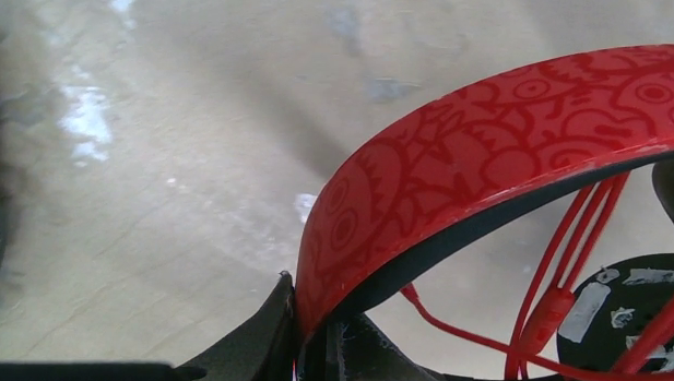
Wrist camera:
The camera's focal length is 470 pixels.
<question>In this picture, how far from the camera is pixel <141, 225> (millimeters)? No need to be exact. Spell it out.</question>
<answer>two hundred thirty-one millimetres</answer>
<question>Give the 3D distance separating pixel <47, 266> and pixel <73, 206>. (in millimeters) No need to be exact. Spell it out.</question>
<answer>thirty-six millimetres</answer>
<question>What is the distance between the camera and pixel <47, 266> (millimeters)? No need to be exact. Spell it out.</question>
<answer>two hundred twenty-nine millimetres</answer>
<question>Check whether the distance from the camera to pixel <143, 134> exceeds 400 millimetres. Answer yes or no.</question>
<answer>no</answer>
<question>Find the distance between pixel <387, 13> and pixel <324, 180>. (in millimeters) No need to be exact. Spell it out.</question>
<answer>eighty-six millimetres</answer>
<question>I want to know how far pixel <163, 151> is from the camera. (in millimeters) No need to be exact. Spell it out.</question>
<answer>two hundred twenty millimetres</answer>
